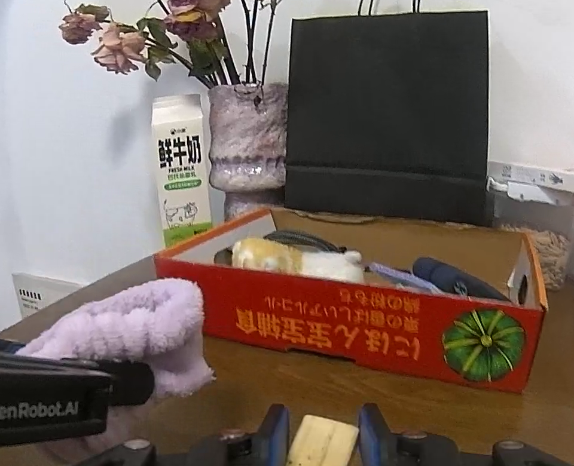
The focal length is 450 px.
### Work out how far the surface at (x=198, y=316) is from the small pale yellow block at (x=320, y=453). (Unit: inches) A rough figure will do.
4 in.

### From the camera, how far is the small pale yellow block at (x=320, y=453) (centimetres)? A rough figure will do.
11 cm.

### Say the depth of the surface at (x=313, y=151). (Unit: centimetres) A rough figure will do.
55 cm.

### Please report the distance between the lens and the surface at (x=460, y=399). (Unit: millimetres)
274 mm.

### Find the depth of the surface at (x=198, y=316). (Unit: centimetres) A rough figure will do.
19 cm.

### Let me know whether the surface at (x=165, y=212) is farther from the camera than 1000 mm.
No.

